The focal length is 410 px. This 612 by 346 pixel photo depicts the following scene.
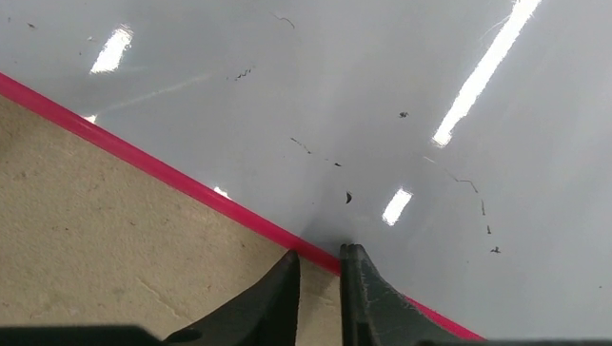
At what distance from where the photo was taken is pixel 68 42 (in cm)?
12.9

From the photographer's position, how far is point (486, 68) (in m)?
0.133

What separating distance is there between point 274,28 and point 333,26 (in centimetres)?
1.8

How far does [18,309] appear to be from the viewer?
15.5cm

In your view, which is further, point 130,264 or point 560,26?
point 130,264

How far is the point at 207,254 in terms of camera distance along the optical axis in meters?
0.151

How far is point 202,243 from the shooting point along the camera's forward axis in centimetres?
15.0

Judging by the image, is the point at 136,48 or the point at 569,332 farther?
the point at 569,332

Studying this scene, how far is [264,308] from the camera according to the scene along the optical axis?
9.0 centimetres

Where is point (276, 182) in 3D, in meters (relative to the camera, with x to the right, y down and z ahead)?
(-0.010, 0.003, 0.143)

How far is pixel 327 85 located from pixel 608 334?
166 millimetres

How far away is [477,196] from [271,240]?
0.254 feet

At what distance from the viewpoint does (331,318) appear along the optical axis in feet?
0.528

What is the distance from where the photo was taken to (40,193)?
0.470ft

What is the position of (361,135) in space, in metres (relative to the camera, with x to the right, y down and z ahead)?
(0.019, -0.013, 0.139)

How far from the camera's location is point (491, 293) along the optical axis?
0.158m

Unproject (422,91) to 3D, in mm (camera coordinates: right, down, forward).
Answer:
(39, -27, 135)

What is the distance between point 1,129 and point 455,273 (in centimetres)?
16.3

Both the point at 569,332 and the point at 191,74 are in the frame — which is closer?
the point at 191,74

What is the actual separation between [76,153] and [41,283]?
0.051m
